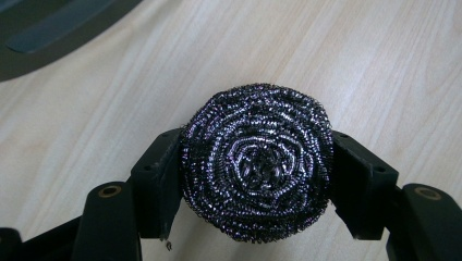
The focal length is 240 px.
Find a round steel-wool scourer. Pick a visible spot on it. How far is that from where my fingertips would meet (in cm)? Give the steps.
Where the fingertips would meet: at (251, 146), depth ≈ 11.4 cm
Round steel-wool scourer: at (255, 139), depth ≈ 8.1 cm
Forward = object depth − fingertip depth = 8.1 − 11.4 = -3.3 cm
Right of the fingertips ≈ -0.1 cm
Down from the fingertips ≈ -0.4 cm
Distance = √(forward² + right² + down²) = √((-3.3)² + (-0.1)² + (-0.4)²) = 3.3 cm
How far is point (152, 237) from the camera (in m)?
0.070
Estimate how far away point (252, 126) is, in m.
0.082
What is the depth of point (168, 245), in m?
0.120
